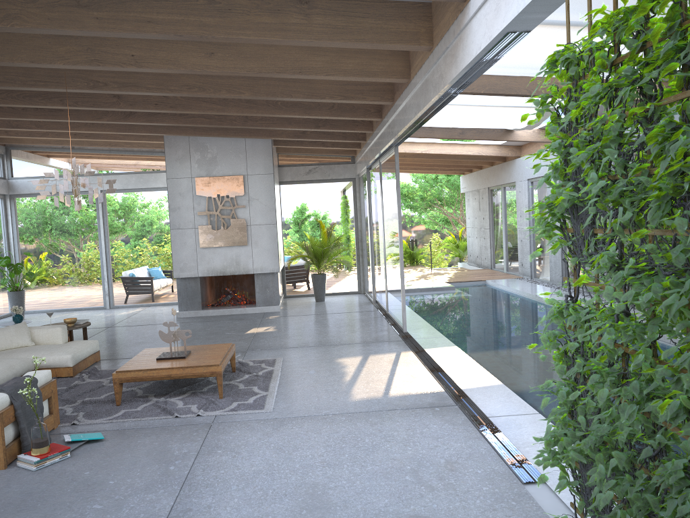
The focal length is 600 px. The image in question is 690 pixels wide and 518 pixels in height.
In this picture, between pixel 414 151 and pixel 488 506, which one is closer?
pixel 488 506

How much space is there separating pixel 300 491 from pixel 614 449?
2.07 metres

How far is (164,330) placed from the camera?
1014cm

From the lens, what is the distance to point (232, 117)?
9.69 m

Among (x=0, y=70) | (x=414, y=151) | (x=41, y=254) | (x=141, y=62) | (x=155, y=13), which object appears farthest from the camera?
(x=414, y=151)

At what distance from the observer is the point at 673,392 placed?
171cm

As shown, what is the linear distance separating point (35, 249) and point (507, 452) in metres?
12.4

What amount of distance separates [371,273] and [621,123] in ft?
32.8

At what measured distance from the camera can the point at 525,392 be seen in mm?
5787

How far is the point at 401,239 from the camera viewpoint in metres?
8.72

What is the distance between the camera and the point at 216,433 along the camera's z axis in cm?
490

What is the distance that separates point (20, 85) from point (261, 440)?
541cm

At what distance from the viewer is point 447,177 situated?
75.5 ft

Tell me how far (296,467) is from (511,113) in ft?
27.7

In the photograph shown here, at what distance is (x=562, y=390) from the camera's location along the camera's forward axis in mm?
2668

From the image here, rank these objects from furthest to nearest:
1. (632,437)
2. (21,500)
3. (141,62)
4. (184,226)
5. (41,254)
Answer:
(41,254) → (184,226) → (141,62) → (21,500) → (632,437)

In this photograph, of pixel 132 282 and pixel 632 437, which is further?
pixel 132 282

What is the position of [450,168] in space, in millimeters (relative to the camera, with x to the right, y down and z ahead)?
(3492, -2979, 19787)

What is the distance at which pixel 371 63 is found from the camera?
6.30 m

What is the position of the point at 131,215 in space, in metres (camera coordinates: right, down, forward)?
(-4.83, -0.98, 13.52)

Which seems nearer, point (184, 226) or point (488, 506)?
point (488, 506)

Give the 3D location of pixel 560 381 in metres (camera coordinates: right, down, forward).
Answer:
(0.99, 0.56, 2.74)

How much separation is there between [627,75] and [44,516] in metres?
3.85
